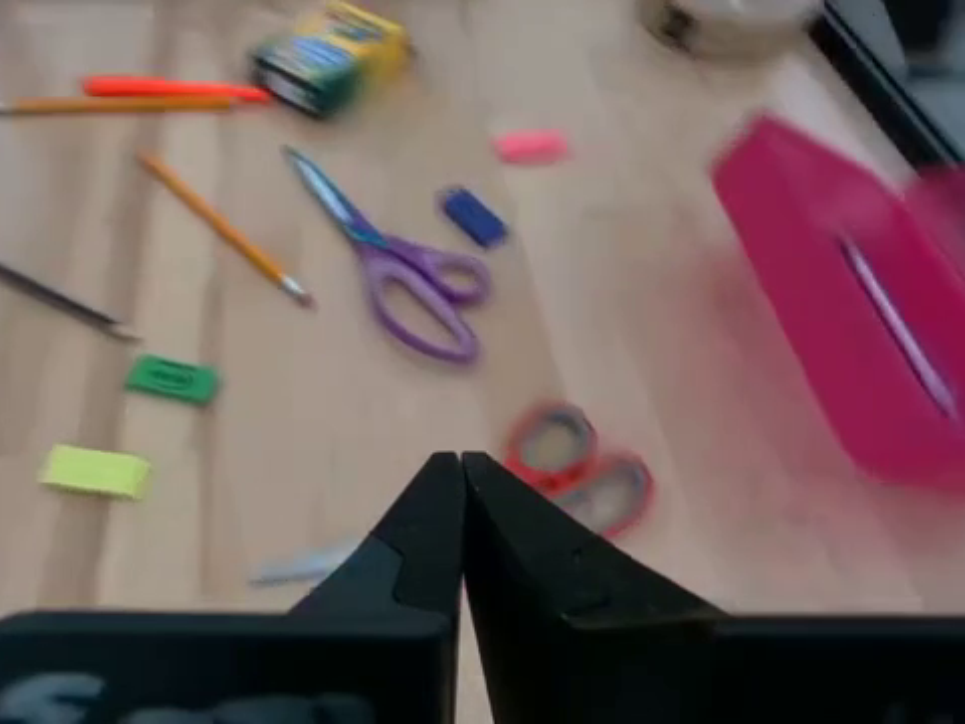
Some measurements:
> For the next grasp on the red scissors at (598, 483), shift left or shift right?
Right, that's it.
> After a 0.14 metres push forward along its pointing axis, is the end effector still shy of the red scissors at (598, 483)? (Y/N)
Y
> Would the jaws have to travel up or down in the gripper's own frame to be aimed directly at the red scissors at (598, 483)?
You'd move down.
